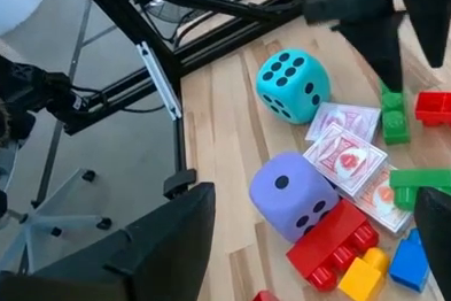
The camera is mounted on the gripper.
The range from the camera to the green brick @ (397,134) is 0.466 m.
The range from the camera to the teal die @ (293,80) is 0.507 m.
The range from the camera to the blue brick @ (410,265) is 0.367 m.
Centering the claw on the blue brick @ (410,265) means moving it 0.116 m to the right and 0.193 m down.
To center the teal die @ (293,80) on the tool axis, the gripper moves 0.004 m to the right and 0.052 m down.
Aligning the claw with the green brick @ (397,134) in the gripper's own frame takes 0.133 m to the right and 0.107 m down.
